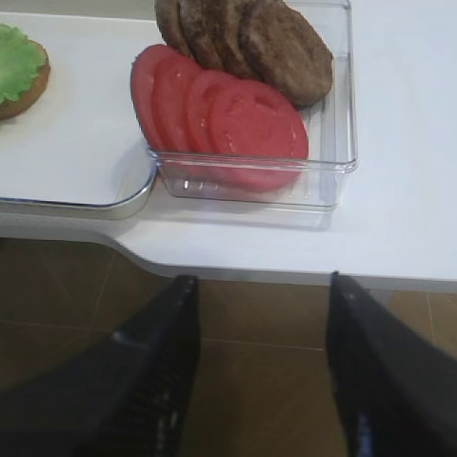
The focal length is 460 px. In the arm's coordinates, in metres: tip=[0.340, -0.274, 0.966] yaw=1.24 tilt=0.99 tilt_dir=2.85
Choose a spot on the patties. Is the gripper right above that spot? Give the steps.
Patties: pixel (264, 37)
Going straight down, the gripper lands at: (278, 427)
Offset right in the picture ≈ -0.007 m
Offset up in the picture ≈ 0.260 m
Picture right, in the arm's axes = (cos(yaw), sin(yaw)) = (cos(1.24), sin(1.24)) = (0.325, 0.946)
Picture up, in the arm's axes = (-sin(yaw), cos(yaw)) = (-0.946, 0.325)
Move = offset right * picture right + offset up * picture up = -0.007 * (0.325, 0.946) + 0.260 * (-0.946, 0.325) = (-0.248, 0.078) m
Goal = tip + move = (0.340, -0.274) + (-0.248, 0.078) = (0.092, -0.196) m
Length of the move = sqrt((-0.248)^2 + 0.078^2) = 0.260 m
Lined up (within 0.02 m)? 0.260 >= 0.02, so no
